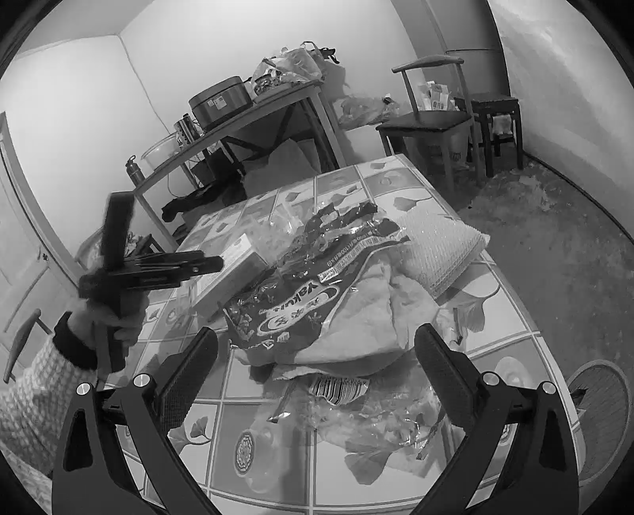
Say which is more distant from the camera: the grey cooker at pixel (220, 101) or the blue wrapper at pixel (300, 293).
the grey cooker

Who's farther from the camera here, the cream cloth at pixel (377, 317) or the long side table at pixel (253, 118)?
the long side table

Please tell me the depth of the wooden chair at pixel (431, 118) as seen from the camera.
89.4 centimeters

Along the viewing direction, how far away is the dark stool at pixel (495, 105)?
77.9 centimeters

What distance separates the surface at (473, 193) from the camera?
101.2 centimeters

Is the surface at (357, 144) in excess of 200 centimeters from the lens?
no

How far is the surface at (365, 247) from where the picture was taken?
19.6 centimeters

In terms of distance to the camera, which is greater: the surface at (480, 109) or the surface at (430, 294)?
the surface at (480, 109)

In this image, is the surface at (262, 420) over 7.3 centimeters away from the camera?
yes

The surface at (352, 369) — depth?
15.5 centimeters

